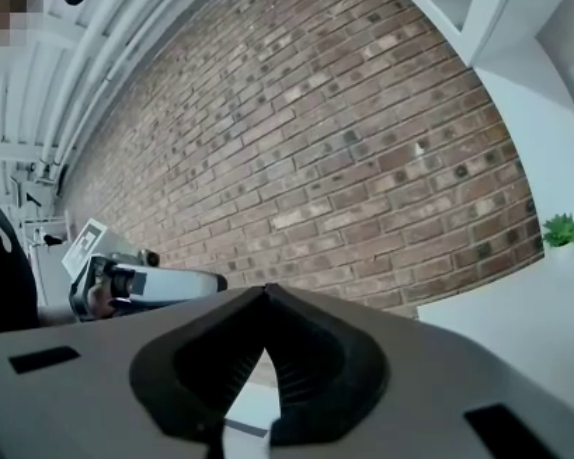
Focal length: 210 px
How far does the surface at (289, 184) lie from the point of view of this shot? Report lengths in meters. Answer in JSON.
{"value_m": 0.741}
Estimate the extra distance from the camera to the surface at (97, 163) compared with the surface at (170, 156). Report lengths in meters. Answer in JSON.
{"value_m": 0.495}
Distance of the surface at (153, 4) from the lens? Report lengths in meters. Answer in JSON.
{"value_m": 0.752}
Let me know the depth of the surface at (338, 129). Report lengths in meters. Answer in JSON.
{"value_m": 0.635}
Report the depth value at the surface at (87, 216). Report lengths in meters. Answer in JSON.
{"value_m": 1.722}
Camera distance of the surface at (301, 263)? Report lengths in meters. Answer in JSON.
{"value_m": 0.774}
